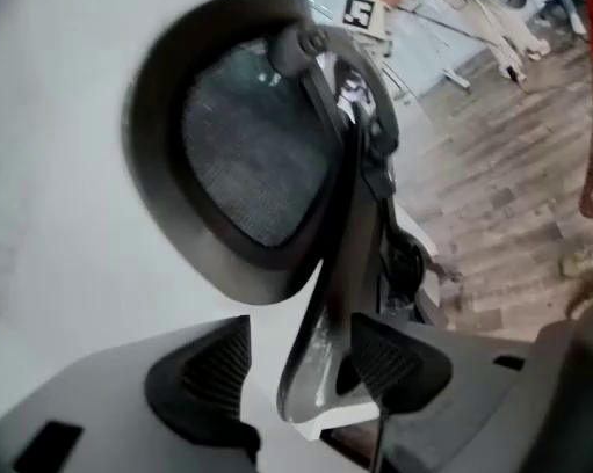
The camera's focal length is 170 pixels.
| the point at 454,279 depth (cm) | 73.2 |
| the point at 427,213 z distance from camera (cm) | 103.7 |
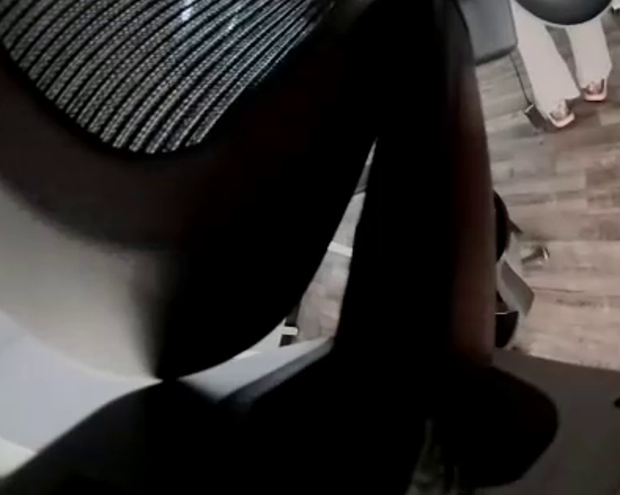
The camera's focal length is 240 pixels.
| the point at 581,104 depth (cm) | 45.0 |
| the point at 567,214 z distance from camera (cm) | 51.5 |
